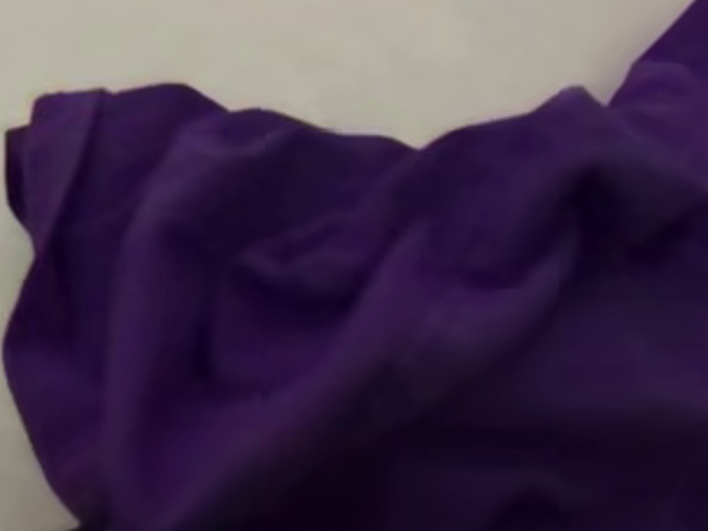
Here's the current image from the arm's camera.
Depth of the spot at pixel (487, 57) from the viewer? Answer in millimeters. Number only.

347

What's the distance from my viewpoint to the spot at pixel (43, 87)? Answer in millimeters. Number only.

270

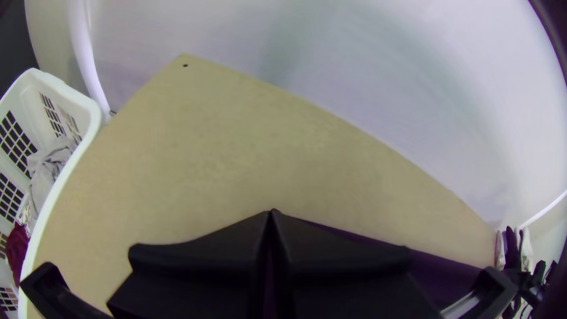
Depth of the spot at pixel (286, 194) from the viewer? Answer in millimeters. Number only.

185

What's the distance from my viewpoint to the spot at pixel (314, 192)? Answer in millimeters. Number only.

194

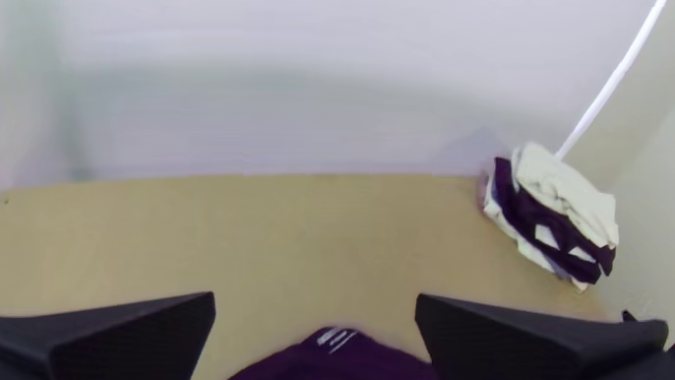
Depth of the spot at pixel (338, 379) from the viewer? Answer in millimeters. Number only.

339

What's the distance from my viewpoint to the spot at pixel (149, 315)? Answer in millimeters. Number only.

63

